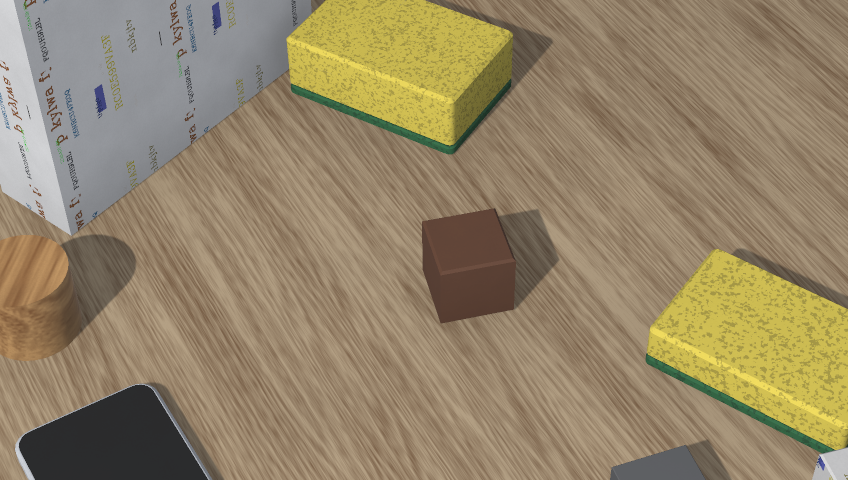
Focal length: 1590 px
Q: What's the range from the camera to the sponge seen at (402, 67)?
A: 87.8 cm
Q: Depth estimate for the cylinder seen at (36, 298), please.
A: 76.1 cm
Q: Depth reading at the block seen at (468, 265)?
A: 77.6 cm
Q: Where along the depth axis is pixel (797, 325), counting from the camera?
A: 76.3 cm
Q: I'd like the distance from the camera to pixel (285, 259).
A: 83.3 cm
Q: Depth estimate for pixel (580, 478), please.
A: 73.4 cm
